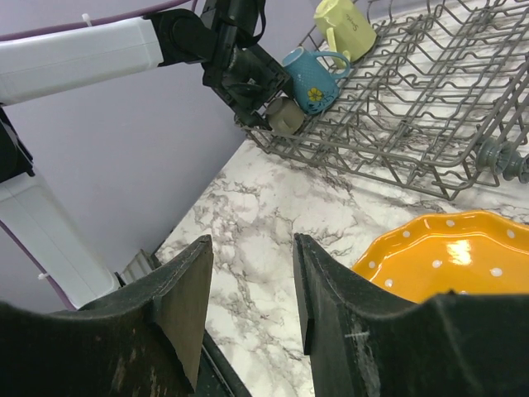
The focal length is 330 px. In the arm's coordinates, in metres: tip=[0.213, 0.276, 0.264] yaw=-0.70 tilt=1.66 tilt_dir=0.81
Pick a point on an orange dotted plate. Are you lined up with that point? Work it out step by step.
Orange dotted plate: pixel (446, 256)
Where the gripper would land, going straight down: (420, 384)
Offset right in the picture: about 0.067 m
Offset up in the picture: about 0.082 m
Picture right, in the arm's axes = (cos(yaw), sin(yaw)) = (cos(-0.70), sin(-0.70)) = (0.765, -0.644)
Picture up, in the arm's axes = (-sin(yaw), cos(yaw)) = (0.644, 0.765)
Move = offset right * picture right + offset up * picture up = 0.067 * (0.765, -0.644) + 0.082 * (0.644, 0.765) = (0.104, 0.020) m
New position = tip + move = (0.213, 0.276) + (0.104, 0.020) = (0.317, 0.296) m
Distance to move = sqrt(0.104^2 + 0.020^2) = 0.106 m
Lined up (within 0.02 m)? 0.106 >= 0.02, so no
